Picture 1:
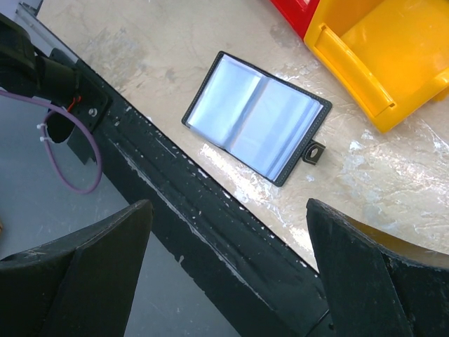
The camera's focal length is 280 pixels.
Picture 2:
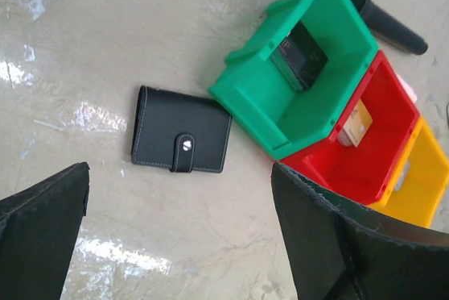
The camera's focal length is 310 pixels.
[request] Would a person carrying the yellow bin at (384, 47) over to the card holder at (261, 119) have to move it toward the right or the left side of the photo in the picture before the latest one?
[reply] left
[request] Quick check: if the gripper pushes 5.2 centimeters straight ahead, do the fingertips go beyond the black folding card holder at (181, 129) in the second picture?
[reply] no
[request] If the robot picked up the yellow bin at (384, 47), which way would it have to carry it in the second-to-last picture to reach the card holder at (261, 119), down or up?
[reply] down
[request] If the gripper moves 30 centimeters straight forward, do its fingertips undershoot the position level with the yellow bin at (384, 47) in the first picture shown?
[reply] no
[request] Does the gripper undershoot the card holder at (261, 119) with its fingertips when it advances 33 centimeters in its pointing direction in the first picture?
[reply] no
